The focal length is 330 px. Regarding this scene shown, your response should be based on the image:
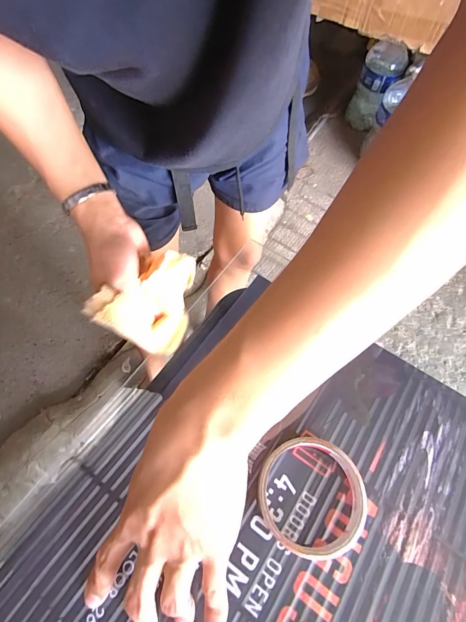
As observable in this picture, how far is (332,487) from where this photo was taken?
0.952ft

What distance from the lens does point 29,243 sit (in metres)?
1.279

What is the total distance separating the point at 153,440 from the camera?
210mm

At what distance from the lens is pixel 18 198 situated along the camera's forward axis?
4.400 feet

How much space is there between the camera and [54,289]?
1194 mm

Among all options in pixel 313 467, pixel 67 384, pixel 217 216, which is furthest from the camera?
pixel 67 384

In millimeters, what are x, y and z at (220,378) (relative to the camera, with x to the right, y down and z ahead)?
(-6, 36, 179)

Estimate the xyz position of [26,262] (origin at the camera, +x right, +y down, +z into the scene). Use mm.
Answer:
(-768, -179, 1242)

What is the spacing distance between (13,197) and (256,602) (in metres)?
1.564

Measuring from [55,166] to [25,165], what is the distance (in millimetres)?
1352

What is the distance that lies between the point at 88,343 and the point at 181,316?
87.5cm

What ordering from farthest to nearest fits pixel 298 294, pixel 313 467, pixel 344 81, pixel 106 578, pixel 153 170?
pixel 344 81
pixel 153 170
pixel 313 467
pixel 106 578
pixel 298 294

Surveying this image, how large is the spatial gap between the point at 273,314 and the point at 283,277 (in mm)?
21

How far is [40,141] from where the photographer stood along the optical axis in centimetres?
32.1

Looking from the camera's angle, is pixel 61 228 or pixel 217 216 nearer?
pixel 217 216

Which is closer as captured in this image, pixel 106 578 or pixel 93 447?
pixel 106 578

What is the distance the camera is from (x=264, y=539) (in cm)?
27.1

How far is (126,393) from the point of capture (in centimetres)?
100.4

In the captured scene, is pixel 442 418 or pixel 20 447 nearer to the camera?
pixel 442 418

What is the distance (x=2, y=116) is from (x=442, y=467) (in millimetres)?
514

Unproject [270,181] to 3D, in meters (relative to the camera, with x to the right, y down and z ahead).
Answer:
(0.062, -0.217, 0.561)

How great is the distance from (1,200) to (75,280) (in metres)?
0.487

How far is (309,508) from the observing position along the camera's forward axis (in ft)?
0.923
